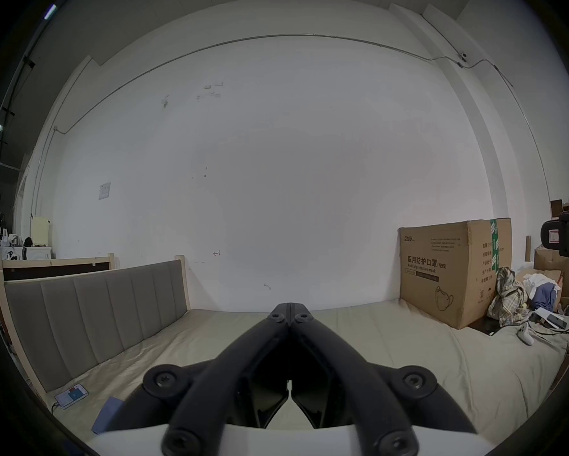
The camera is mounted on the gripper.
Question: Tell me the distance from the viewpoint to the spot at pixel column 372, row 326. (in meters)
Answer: 0.756

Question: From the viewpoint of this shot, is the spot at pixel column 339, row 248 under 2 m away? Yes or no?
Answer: Yes.

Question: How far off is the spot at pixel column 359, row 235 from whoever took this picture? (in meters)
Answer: 1.126

